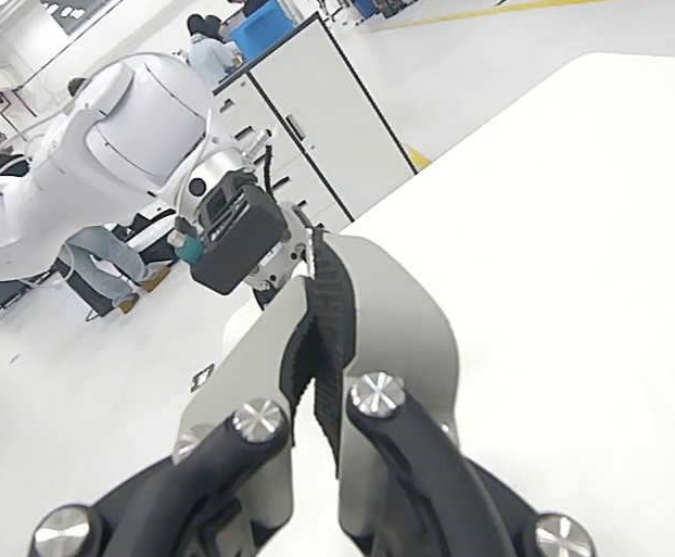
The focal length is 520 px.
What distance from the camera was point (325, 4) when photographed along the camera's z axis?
6704 millimetres

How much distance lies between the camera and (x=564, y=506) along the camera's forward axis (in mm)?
263

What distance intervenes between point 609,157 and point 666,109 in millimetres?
68

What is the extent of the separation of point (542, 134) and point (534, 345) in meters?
0.32

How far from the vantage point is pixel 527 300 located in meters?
0.40

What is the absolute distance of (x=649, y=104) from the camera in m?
0.50

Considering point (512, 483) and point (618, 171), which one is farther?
point (618, 171)

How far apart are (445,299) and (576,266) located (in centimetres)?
10.9

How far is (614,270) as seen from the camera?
14.44 inches

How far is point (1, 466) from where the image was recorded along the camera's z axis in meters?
3.12

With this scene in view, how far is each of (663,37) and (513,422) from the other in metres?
2.73

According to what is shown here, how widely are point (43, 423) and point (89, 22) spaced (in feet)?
17.03

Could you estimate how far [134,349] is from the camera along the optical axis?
3412mm

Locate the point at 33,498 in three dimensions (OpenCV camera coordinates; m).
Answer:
(-1.581, 1.168, 2.567)

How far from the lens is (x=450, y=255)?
0.51m

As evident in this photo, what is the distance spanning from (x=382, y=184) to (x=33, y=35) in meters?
5.91

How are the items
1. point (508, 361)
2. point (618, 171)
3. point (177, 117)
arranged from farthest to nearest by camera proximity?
point (618, 171) > point (177, 117) > point (508, 361)

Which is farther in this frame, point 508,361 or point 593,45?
point 593,45

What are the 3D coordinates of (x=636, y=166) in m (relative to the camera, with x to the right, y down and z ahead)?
(0.248, -0.092, 0.441)

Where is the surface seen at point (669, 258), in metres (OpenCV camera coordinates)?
(0.215, -0.012, 0.346)

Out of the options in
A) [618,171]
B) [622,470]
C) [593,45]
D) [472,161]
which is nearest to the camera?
[622,470]

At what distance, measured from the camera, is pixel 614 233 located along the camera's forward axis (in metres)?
0.40

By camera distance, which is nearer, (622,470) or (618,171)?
(622,470)
